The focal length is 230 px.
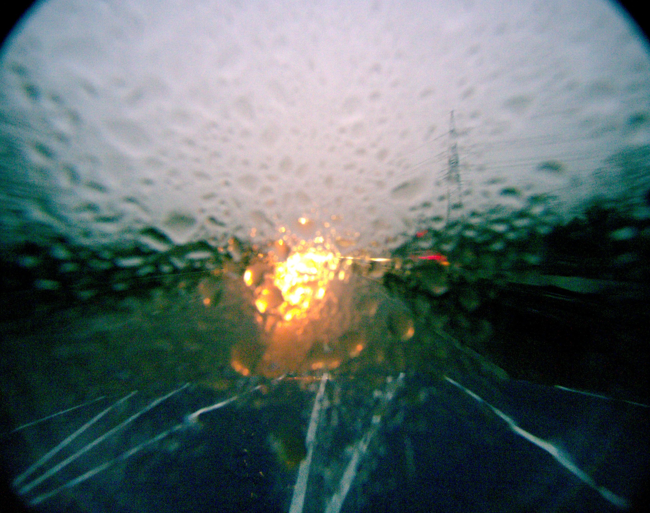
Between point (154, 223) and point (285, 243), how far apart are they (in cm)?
2982

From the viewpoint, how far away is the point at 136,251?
30052mm

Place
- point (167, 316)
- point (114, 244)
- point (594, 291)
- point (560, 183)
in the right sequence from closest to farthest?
point (594, 291) < point (167, 316) < point (114, 244) < point (560, 183)

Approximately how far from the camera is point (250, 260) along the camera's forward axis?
5078cm

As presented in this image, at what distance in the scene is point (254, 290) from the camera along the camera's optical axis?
11.9 meters

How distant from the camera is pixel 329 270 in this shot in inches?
207

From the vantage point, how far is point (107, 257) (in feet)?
97.0

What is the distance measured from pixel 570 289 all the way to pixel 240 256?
49.8 meters

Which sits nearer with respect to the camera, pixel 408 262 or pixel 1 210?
pixel 408 262

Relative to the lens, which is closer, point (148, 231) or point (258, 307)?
point (258, 307)

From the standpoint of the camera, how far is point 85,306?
29.9 ft

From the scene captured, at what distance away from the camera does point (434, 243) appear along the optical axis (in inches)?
2605

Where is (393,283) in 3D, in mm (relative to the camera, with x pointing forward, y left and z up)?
(11302, -3318, -1190)

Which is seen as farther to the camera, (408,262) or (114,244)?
(114,244)

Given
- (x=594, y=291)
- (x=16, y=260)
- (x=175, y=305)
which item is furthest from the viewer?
(x=16, y=260)

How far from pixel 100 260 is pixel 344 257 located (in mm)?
40094

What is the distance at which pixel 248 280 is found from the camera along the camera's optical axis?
1745 cm

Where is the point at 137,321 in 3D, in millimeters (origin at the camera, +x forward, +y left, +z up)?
(6617, 5484, -1792)

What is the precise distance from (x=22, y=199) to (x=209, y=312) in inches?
645

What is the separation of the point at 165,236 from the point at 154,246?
5318 millimetres

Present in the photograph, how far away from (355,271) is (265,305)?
14246 mm

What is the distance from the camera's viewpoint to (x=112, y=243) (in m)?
31.0

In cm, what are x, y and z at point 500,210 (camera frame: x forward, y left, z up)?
(6002, -4590, 1283)
